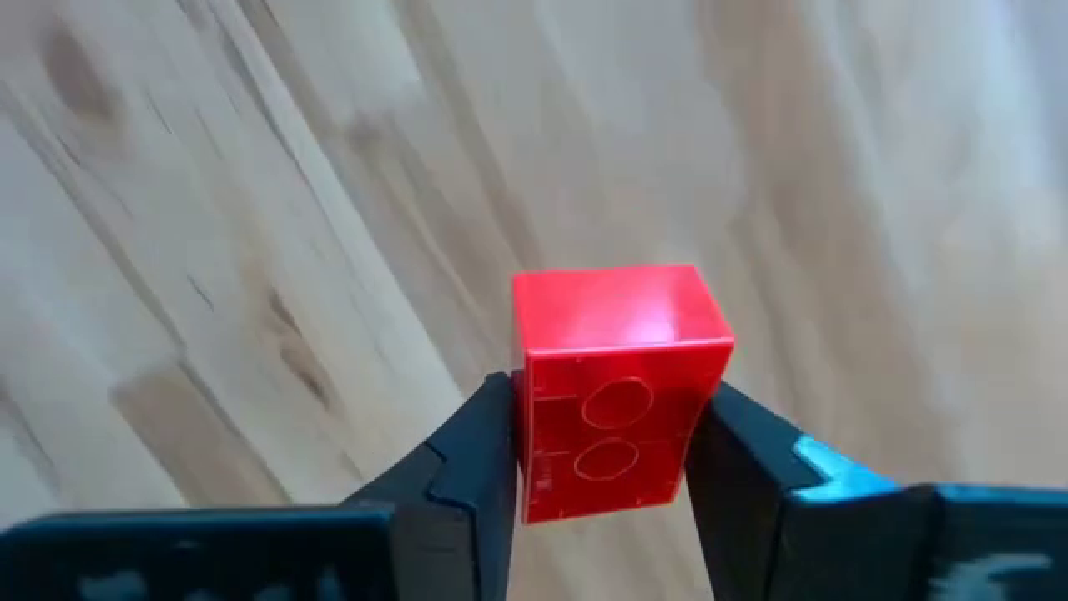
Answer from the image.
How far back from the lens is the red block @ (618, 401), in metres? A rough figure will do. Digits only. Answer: 0.08
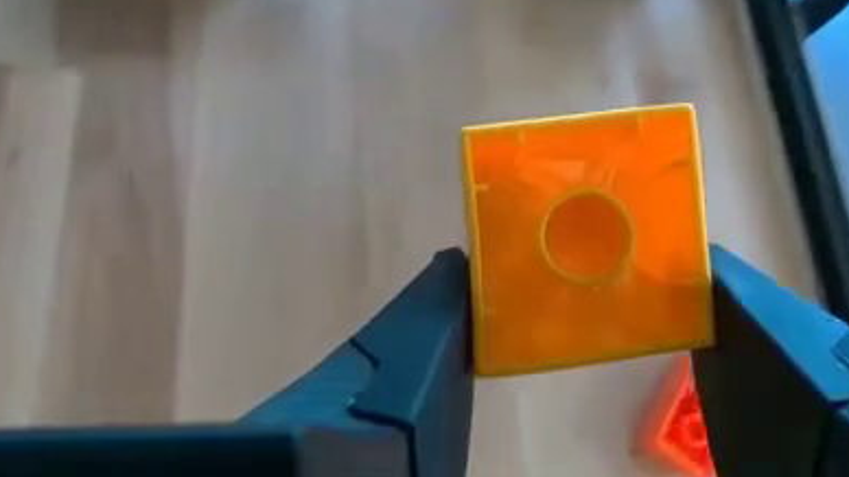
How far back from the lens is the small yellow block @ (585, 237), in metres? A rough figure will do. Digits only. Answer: 0.09
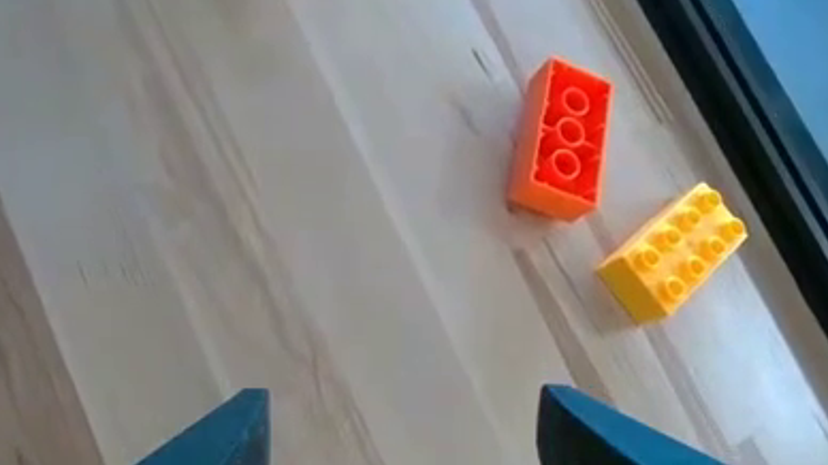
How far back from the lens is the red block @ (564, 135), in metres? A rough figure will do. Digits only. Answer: 0.31
